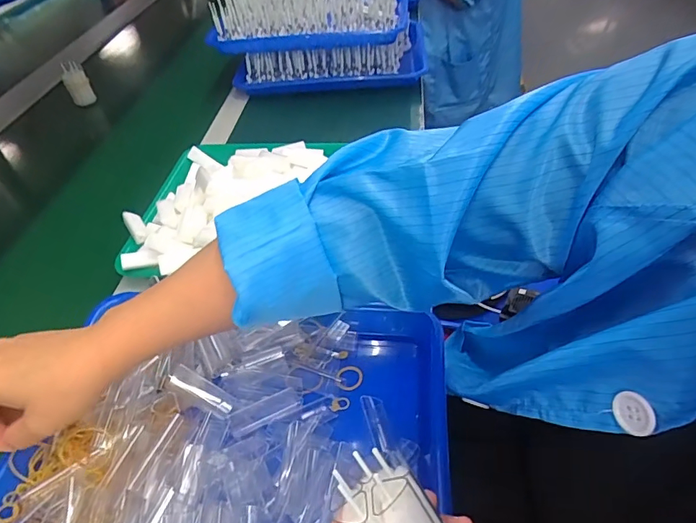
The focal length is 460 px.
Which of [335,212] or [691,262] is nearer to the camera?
[691,262]

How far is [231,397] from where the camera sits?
13.95 inches

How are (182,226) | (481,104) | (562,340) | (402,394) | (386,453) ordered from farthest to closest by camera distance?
(481,104) > (182,226) > (402,394) > (386,453) > (562,340)

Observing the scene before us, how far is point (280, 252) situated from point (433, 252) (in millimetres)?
94

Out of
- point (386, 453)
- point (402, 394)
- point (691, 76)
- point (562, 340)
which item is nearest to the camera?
point (691, 76)

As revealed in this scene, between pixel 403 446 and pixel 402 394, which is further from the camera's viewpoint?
pixel 402 394

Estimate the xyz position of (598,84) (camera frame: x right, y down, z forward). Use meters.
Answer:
(0.119, -0.085, 0.223)

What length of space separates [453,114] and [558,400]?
1.375 meters

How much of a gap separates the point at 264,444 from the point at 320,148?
0.377 metres

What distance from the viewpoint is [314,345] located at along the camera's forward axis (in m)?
0.401

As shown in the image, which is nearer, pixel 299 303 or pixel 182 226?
pixel 299 303

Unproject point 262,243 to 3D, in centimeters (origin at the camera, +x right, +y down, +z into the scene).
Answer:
(-5.4, -1.1, 28.4)

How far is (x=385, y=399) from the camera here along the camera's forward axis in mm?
380

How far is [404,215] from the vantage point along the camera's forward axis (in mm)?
263

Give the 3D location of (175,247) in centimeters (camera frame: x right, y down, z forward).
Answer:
(-18.1, -1.5, 47.0)

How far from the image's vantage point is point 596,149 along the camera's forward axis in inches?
8.41

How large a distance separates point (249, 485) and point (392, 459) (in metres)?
0.106

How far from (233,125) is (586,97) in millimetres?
748

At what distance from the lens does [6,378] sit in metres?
0.281

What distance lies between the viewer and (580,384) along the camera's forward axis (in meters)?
0.240

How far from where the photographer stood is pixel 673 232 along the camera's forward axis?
0.613 ft

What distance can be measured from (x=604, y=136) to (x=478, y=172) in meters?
0.057

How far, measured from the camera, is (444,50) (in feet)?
4.422
